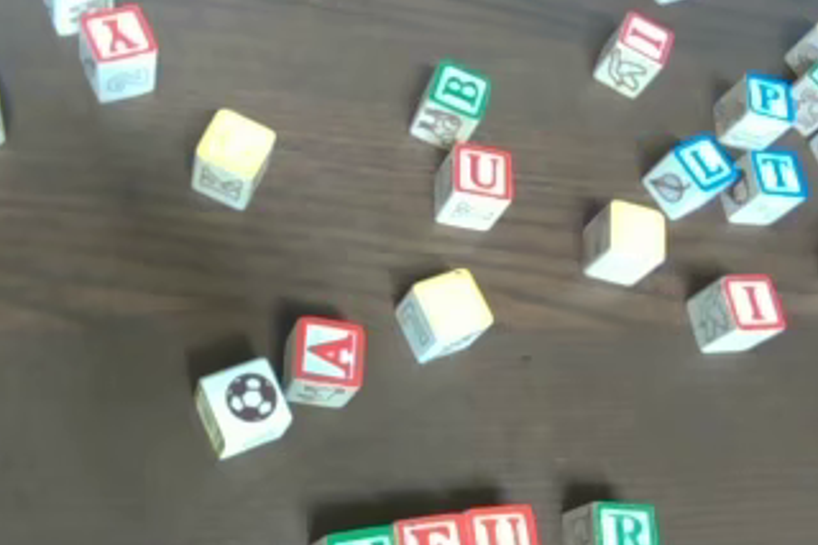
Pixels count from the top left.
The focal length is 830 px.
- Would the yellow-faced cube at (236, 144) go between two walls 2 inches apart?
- Yes
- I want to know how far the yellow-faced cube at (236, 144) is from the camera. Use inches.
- The yellow-faced cube at (236, 144) sits about 15.2 inches away.
